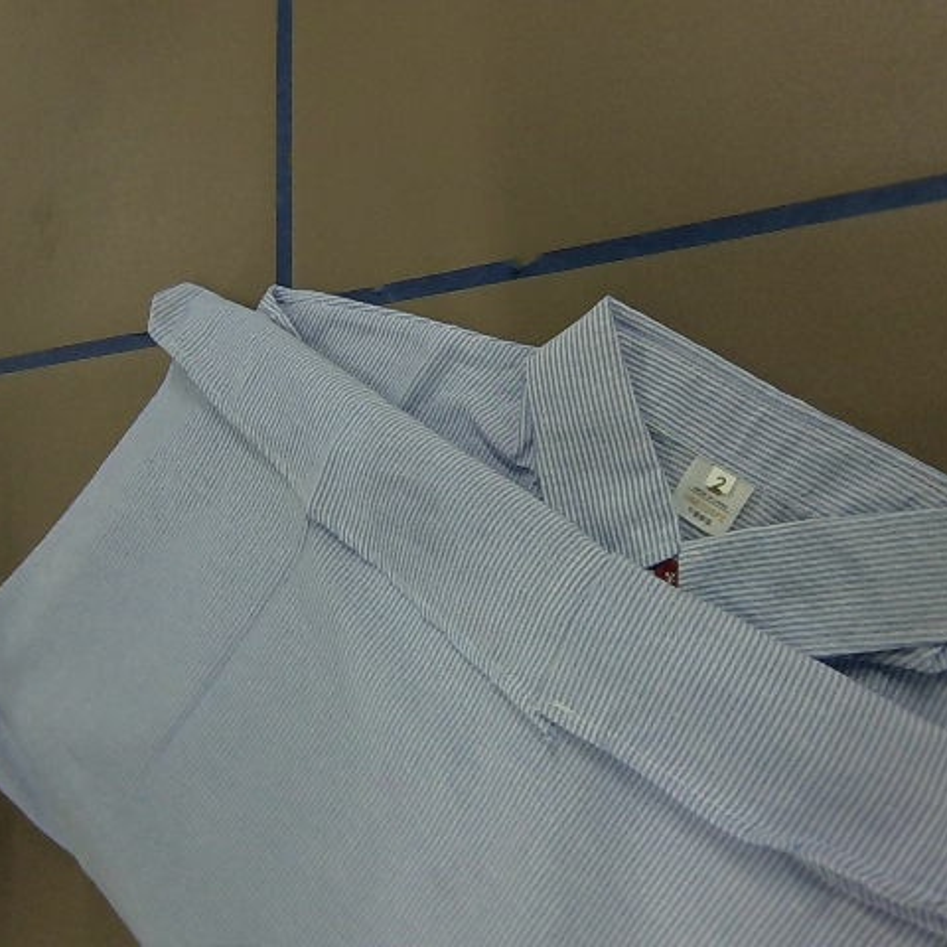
Query: Grasp planning: width of the label at pixel (x=711, y=494)?
a. 2.3 centimeters b. 5.1 centimeters c. 11.3 centimeters d. 24.8 centimeters
Result: a. 2.3 centimeters
Query: If you stretched a string from the shirt at pixel (x=346, y=671) straight to the label at pixel (x=711, y=494), how long would it be?
a. 11.1 centimeters b. 7.4 centimeters c. 16.8 centimeters
Result: c. 16.8 centimeters
